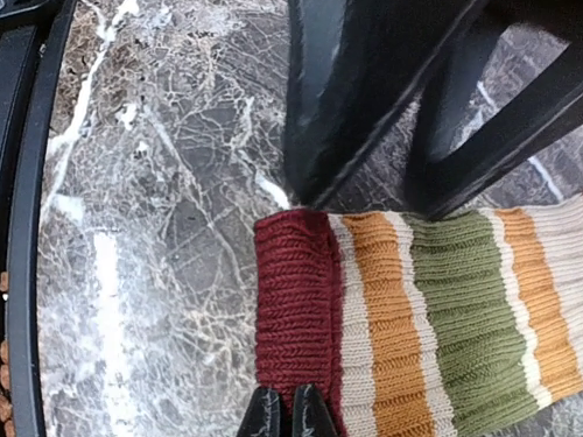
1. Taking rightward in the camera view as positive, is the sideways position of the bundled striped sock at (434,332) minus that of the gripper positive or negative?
Positive.
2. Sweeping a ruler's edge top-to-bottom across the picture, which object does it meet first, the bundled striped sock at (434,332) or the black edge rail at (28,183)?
The black edge rail.
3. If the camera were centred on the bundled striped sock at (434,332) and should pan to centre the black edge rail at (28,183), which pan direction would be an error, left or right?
Right.
